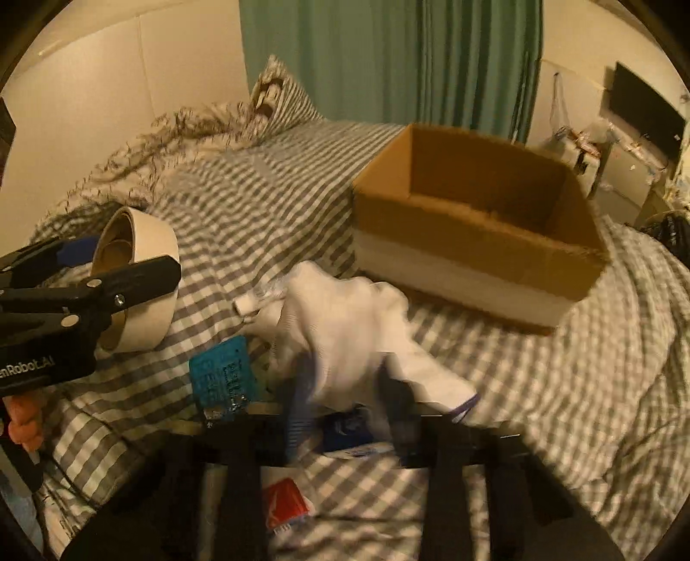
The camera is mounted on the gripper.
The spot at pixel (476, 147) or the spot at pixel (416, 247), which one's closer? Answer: spot at pixel (416, 247)
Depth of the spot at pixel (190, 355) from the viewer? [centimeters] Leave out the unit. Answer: 20.9
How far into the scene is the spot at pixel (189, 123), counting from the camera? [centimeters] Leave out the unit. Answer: 48.2
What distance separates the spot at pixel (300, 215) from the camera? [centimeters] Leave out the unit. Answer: 35.8
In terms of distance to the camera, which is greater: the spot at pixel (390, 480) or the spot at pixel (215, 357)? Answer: spot at pixel (215, 357)
